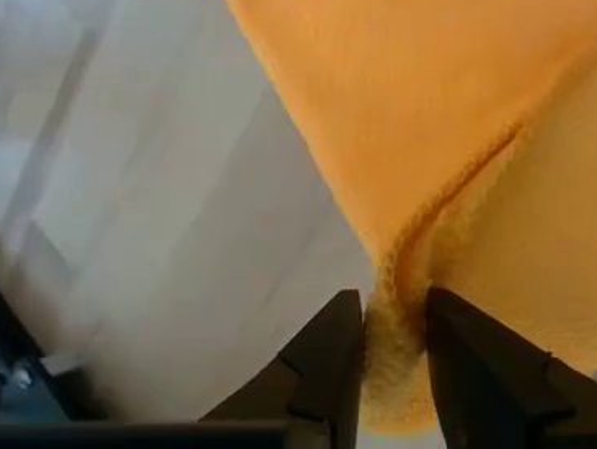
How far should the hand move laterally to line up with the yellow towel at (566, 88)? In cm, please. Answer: right 5.2
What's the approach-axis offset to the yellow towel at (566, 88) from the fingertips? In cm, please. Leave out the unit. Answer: 5.0
